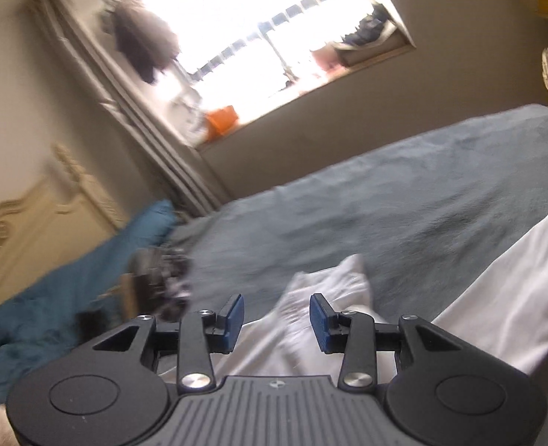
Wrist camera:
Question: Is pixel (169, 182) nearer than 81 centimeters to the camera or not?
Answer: No

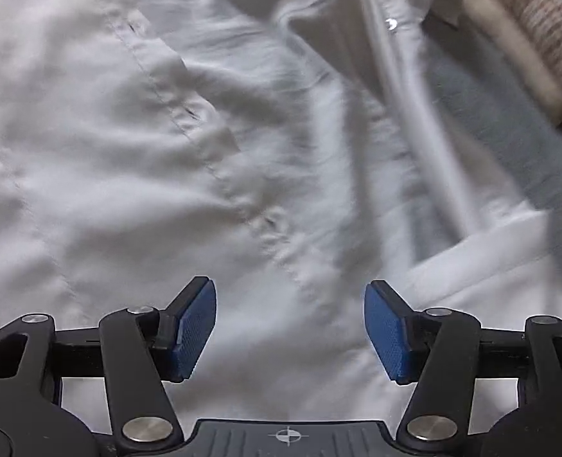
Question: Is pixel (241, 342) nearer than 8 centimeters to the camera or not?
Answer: No

